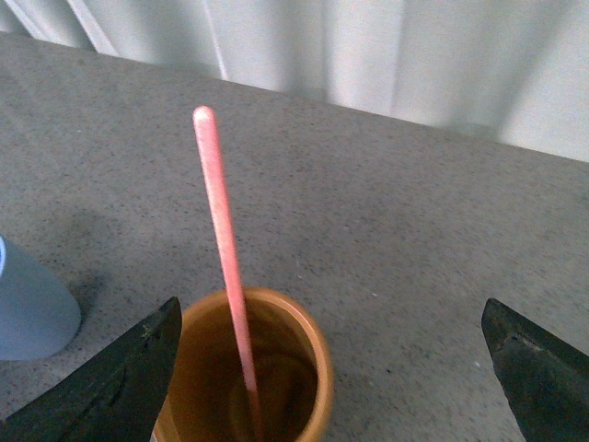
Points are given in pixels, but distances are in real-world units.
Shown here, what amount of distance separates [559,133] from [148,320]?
412mm

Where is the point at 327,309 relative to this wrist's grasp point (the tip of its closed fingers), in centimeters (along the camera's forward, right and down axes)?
(19.8, 1.8, 4.6)

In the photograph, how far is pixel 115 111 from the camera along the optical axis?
453 mm

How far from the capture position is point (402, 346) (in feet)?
0.916

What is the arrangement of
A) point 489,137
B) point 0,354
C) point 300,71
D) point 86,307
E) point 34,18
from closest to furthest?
point 0,354, point 86,307, point 489,137, point 300,71, point 34,18

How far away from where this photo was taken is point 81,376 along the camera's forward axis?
0.068 metres

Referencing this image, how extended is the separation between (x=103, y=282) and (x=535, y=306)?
36.6 cm

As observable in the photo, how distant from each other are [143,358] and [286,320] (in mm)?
108

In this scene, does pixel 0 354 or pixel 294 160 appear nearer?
pixel 0 354

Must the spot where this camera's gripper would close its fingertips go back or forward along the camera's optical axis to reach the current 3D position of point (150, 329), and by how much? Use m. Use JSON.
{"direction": "back", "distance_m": 0.018}

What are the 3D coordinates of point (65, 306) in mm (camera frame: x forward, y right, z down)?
(284, -179, 63)

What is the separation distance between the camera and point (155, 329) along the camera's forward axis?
8.2 cm

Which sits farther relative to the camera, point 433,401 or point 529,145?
point 529,145

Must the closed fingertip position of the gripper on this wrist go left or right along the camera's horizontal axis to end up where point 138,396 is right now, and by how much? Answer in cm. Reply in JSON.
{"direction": "left", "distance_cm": 4.1}

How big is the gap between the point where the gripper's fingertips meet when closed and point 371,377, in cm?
19.7

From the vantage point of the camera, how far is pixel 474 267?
0.310 m

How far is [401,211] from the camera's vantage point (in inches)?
13.56

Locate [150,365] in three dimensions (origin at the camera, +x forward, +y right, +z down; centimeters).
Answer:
(8.1, -3.2, 3.1)

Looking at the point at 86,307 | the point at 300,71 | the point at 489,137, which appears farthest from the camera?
the point at 300,71

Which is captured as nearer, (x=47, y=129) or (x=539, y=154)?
(x=539, y=154)

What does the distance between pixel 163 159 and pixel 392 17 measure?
0.881 ft

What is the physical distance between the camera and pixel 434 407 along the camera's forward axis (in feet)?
0.839

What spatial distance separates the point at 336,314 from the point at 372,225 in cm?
9.2

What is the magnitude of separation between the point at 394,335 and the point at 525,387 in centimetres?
20.8

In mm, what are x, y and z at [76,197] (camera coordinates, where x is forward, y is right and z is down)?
(384, -230, -30)

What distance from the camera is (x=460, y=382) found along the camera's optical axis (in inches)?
10.34

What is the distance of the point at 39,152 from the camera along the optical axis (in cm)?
42.6
